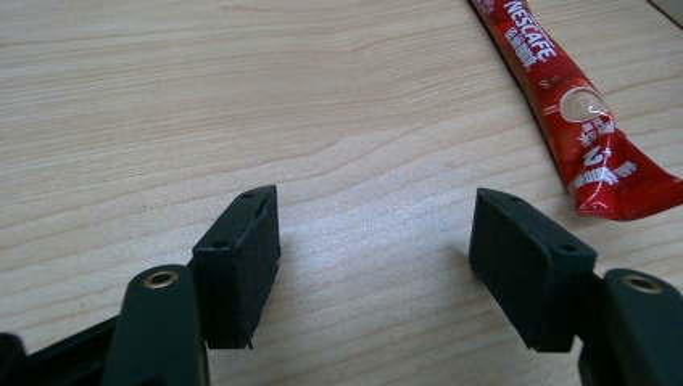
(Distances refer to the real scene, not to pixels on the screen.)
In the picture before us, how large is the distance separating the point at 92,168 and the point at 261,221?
0.275 ft

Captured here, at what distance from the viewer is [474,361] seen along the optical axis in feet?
0.310

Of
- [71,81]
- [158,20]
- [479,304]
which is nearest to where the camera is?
[479,304]

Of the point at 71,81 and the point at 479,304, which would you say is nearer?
the point at 479,304

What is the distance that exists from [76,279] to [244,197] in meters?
0.062

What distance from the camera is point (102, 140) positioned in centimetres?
12.9

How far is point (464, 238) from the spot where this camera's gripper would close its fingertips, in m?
0.031

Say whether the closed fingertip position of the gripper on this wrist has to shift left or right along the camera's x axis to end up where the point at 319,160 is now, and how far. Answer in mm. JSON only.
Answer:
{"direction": "left", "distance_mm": 18}

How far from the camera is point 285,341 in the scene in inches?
3.80

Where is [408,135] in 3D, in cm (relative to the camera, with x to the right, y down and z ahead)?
(2.6, -2.2, 13.3)

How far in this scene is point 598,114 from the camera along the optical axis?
11.6 centimetres

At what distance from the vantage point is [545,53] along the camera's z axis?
0.135 m

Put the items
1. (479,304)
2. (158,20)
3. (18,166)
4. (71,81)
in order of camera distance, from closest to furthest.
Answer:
(479,304), (18,166), (71,81), (158,20)

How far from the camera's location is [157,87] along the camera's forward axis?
14.3 centimetres

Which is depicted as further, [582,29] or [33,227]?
[582,29]

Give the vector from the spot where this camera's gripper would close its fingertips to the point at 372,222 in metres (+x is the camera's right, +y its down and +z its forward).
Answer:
(0.000, 0.003, 0.003)

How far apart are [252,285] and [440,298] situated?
5.7 centimetres

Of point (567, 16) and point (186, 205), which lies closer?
point (186, 205)

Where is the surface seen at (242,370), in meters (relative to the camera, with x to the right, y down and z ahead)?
(-0.026, 0.048, 0.093)

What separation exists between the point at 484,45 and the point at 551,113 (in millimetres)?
53

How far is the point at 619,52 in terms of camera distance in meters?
0.160

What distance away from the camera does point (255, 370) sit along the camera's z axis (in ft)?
0.305

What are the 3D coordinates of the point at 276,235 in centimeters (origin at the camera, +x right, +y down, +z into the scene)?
(-1.7, 1.1, 9.3)

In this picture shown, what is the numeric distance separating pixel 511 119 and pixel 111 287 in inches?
5.98

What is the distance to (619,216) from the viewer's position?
0.347 feet

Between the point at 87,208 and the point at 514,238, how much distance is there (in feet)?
0.418

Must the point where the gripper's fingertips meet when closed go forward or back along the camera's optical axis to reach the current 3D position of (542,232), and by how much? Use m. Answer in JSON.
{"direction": "back", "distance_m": 0.049}
